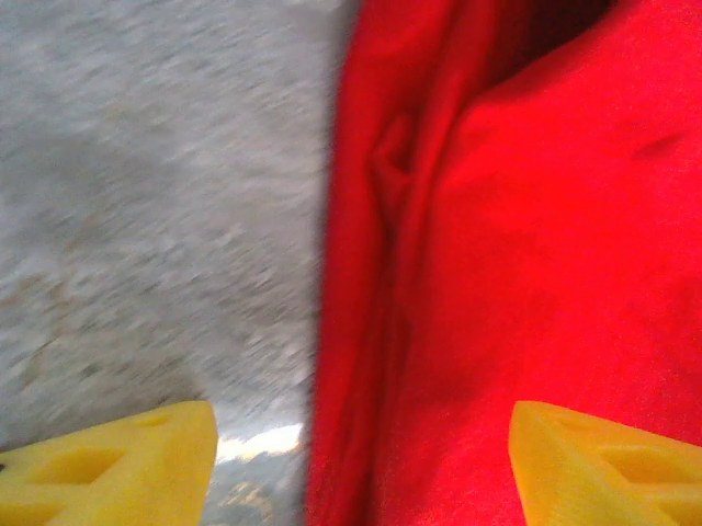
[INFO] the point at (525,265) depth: 12 centimeters
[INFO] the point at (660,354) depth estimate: 15 centimeters
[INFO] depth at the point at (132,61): 8 centimeters
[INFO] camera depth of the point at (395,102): 10 centimeters
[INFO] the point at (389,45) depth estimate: 10 centimeters
